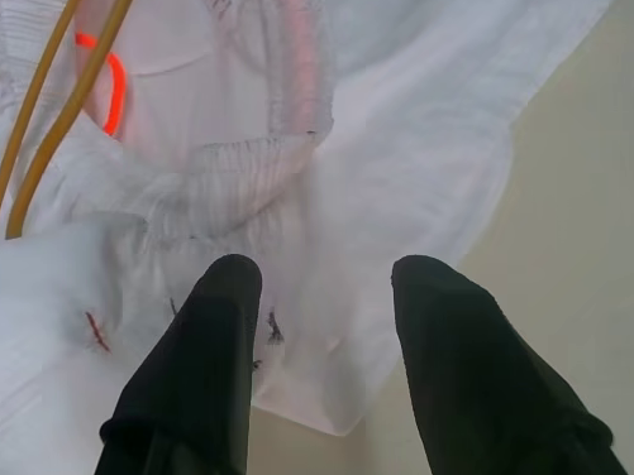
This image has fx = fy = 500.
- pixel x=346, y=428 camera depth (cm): 18.1
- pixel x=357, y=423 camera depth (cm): 18.1
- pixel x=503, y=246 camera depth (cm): 19.7
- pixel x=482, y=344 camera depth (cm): 7.1
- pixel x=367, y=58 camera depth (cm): 23.9
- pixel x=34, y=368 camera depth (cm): 11.4
